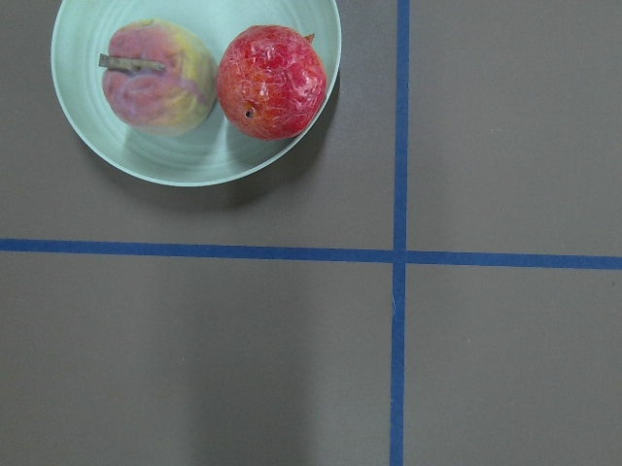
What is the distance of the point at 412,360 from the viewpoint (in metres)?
0.347

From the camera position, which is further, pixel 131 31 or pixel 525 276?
pixel 525 276

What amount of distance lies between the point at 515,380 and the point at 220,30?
363 mm

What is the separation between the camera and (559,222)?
0.351m

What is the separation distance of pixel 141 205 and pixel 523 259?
1.008 feet

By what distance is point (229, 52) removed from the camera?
285 mm

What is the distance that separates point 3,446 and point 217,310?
20.2 cm

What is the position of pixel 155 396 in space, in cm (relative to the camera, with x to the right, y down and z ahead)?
(-12.2, 13.0, 35.2)

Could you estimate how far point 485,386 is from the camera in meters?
0.343

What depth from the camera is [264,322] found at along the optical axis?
35.4 cm

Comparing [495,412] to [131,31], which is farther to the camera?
[495,412]

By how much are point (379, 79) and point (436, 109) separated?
0.172ft

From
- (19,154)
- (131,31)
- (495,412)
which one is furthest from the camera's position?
(19,154)

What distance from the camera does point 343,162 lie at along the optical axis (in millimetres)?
361

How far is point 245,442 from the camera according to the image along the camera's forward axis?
347mm

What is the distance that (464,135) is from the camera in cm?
35.9

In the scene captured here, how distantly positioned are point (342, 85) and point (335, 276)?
15.5 centimetres

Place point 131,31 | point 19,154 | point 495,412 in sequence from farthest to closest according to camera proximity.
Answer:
point 19,154 → point 495,412 → point 131,31

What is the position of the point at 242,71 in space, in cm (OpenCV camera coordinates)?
(-4.2, -9.9, 27.6)

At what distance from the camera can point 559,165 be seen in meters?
0.354

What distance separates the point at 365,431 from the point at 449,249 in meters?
0.155

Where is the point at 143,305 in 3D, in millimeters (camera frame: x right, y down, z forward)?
(-134, 59, 358)
